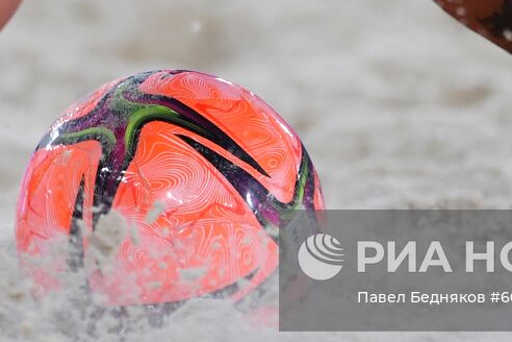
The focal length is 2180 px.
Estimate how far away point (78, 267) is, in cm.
151.5
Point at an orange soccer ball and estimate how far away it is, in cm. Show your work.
Pixel: (164, 190)
Endpoints: (16, 219), (310, 164)
Size in the image = √((310 - 16)² + (219 - 164)²) = 299 px
True size ≈ 21.6 cm
Distance = focal length · true size / size in the image = 2180 · 21.6 / 299 = 157.5 cm
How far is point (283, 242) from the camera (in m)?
1.562
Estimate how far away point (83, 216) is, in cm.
155.7
